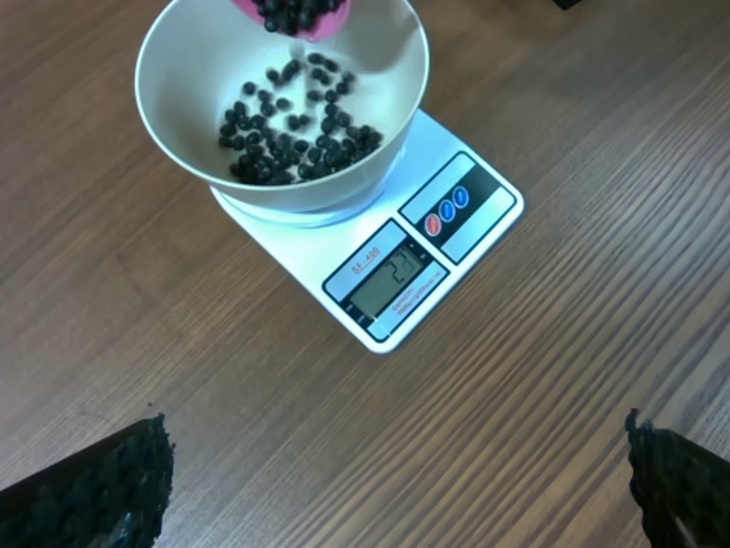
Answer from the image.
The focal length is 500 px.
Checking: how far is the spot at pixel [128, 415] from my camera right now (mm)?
Roughly 335 mm
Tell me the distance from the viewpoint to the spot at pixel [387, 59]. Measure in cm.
Roughly 33 cm
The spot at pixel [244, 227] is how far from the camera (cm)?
Roughly 35 cm
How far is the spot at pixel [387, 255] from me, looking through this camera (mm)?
Roughly 331 mm
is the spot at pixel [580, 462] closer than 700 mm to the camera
Yes
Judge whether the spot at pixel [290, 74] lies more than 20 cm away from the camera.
Yes
